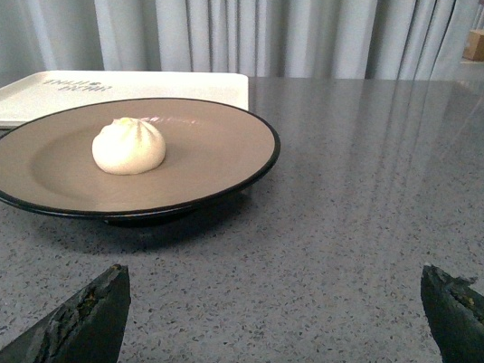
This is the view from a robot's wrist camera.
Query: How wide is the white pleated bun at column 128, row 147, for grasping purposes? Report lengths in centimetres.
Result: 5.7 cm
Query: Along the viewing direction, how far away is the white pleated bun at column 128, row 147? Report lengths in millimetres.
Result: Estimated at 273 mm.
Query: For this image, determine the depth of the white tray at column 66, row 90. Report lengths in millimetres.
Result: Looks like 588 mm.
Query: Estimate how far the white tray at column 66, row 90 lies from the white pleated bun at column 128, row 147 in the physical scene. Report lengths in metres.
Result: Close to 0.397 m.
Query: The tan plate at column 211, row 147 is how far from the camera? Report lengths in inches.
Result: 13.0 in from the camera.
